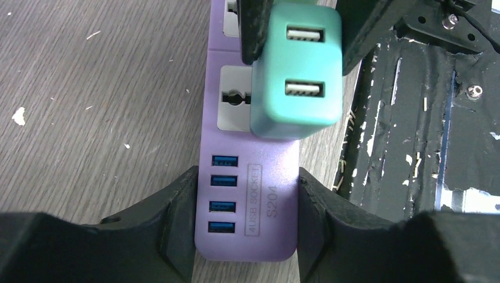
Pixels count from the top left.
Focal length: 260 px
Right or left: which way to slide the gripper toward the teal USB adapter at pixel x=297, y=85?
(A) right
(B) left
A

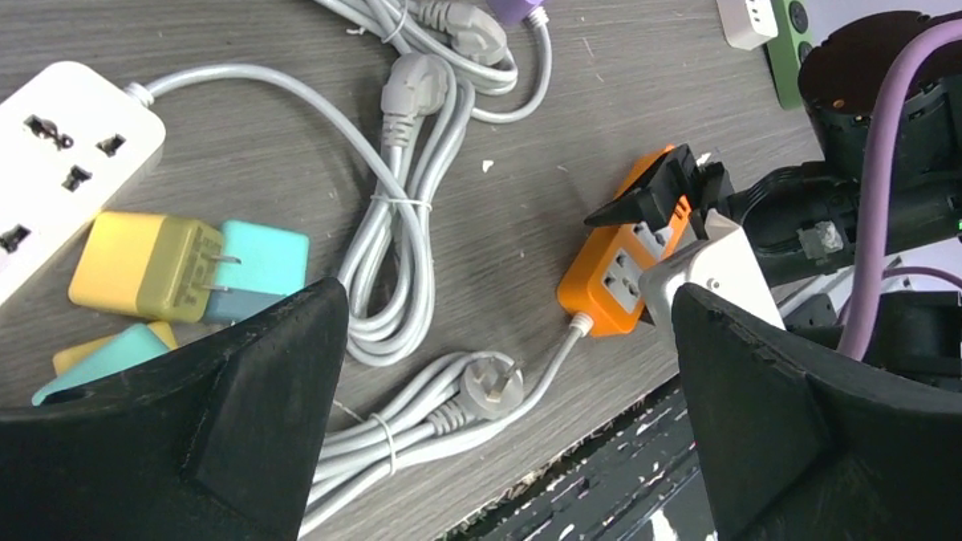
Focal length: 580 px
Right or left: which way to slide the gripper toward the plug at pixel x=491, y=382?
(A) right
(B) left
B

